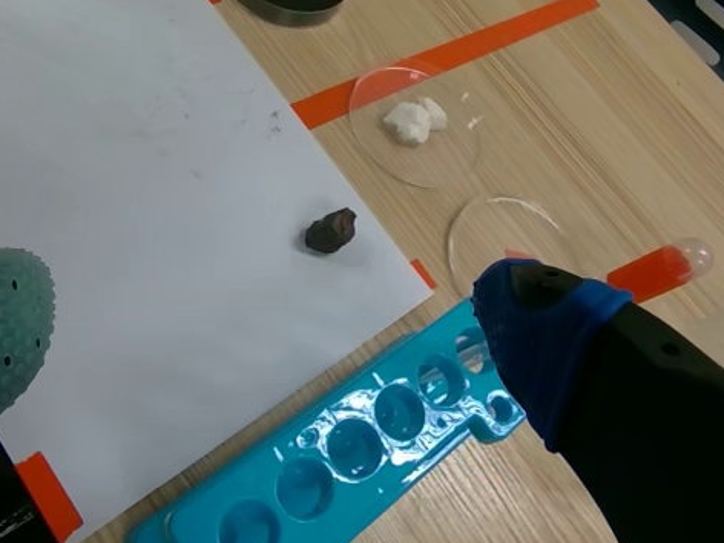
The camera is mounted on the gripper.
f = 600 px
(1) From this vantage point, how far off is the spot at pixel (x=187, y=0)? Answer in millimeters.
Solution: Roughly 351 mm
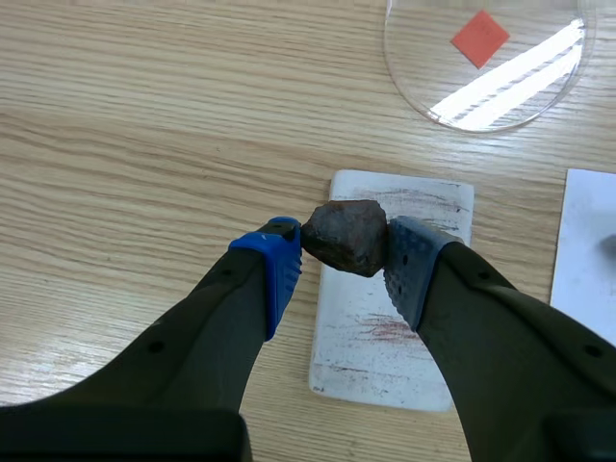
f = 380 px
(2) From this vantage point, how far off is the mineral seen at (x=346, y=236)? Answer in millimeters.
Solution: Roughly 133 mm
